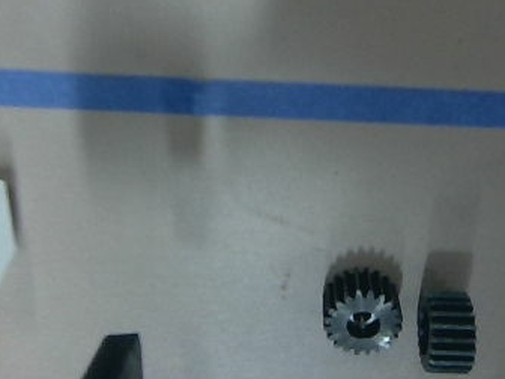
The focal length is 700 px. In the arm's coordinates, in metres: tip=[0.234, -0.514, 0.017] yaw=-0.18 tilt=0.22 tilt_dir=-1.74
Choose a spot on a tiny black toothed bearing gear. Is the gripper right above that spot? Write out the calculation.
Tiny black toothed bearing gear: at (445, 312)
Spot straight below the gripper: (339, 268)
Offset right in the image ~ 0.027 m
Offset up in the image ~ -0.010 m
Image right, in the arm's axes = (cos(yaw), sin(yaw)) = (cos(-0.18), sin(-0.18)) = (0.984, -0.179)
Image up, in the arm's axes = (-sin(yaw), cos(yaw)) = (0.179, 0.984)
Move = offset right * image right + offset up * image up = 0.027 * (0.984, -0.179) + (-0.010) * (0.179, 0.984) = (0.025, -0.015) m
New position = tip + move = (0.234, -0.514) + (0.025, -0.015) = (0.259, -0.529) m
Distance to move = sqrt(0.025**2 + (-0.015)**2) = 0.029 m
Lined up (within 0.02 m)? 0.029 >= 0.02, so no
